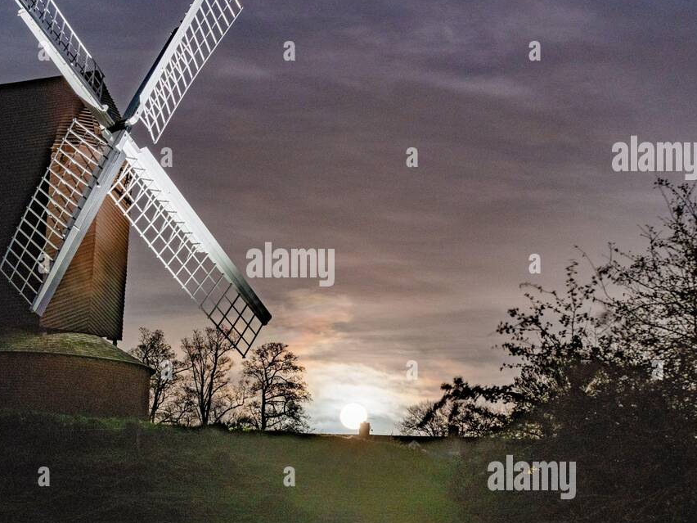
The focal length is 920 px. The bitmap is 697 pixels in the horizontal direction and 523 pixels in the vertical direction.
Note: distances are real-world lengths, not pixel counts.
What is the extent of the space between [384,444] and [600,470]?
19.4 metres

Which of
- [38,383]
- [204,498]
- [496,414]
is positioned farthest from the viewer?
[38,383]

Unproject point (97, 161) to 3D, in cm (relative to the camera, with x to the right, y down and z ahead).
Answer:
(-700, -279, 2535)

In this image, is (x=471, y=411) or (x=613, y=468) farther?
(x=471, y=411)

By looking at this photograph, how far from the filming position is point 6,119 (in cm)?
2880

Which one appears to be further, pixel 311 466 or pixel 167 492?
pixel 311 466

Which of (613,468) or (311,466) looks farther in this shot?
(311,466)

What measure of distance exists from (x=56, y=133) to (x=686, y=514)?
72.6ft

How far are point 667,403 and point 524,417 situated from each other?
339 cm

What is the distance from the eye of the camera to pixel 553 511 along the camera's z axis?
1273 cm

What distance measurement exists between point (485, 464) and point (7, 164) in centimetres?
1921

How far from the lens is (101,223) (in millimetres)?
28259

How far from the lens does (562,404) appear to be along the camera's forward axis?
13.1m

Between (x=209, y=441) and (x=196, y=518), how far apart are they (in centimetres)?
719

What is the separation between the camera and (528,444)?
46.5ft

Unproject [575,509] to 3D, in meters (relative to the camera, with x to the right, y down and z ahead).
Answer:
(3.00, 3.29, 12.23)

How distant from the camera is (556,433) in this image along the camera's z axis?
13054 mm

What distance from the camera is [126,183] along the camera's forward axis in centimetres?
2654

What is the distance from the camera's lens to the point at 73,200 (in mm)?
26678

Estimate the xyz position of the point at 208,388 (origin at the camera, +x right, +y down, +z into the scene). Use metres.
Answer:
(-6.69, 6.04, 43.18)

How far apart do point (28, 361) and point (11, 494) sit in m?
7.51

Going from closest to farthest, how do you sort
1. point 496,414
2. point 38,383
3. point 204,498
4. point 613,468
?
point 613,468 < point 496,414 < point 204,498 < point 38,383

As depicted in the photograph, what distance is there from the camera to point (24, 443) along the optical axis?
23152 mm
